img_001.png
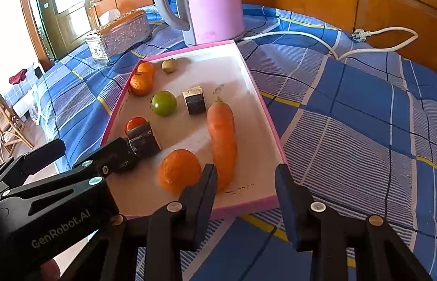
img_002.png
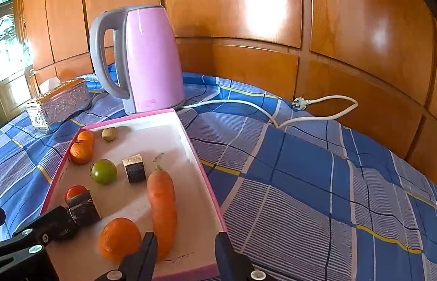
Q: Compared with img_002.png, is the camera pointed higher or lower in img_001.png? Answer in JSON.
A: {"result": "lower"}
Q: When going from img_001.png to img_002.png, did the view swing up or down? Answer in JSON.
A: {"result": "up"}
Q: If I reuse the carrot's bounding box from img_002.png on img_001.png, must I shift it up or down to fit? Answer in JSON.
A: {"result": "up"}
